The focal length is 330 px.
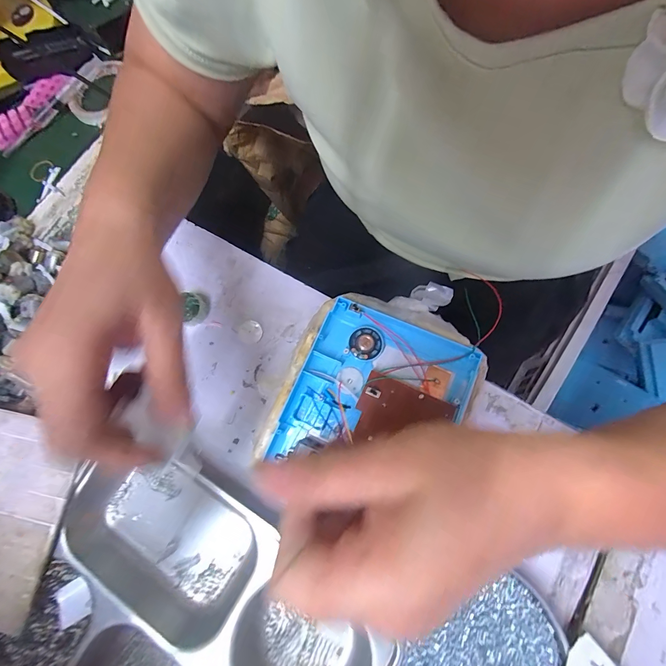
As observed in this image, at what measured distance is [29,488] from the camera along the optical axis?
0.27 metres

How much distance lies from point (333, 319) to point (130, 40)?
28.2 centimetres

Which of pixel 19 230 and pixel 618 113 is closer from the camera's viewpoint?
pixel 618 113

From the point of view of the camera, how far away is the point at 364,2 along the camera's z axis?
0.552 feet

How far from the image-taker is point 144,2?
0.23 m

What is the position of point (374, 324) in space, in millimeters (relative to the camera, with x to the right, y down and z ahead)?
(37, -7, 290)

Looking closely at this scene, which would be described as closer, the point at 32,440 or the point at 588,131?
the point at 588,131

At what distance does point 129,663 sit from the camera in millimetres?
266

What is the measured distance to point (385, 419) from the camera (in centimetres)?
26.8

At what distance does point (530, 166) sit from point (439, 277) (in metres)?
0.19

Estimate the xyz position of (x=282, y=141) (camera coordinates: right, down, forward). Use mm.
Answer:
(-89, -339, 584)

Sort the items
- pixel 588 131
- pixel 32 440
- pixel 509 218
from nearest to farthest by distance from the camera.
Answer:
pixel 588 131
pixel 509 218
pixel 32 440

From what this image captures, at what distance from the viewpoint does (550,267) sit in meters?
0.24

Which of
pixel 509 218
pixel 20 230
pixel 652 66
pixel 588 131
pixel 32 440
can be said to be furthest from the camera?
pixel 20 230

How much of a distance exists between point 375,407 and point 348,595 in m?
0.17

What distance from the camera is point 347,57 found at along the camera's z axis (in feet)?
0.61

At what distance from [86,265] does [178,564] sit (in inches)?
10.40

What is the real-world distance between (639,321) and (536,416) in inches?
17.07

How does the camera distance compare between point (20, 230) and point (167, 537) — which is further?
point (20, 230)

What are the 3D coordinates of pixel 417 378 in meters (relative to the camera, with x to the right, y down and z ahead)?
(0.072, 0.038, 0.279)

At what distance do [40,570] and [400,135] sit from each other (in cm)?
41.3

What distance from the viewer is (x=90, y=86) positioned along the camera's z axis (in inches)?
17.05

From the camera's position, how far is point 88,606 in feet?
0.85
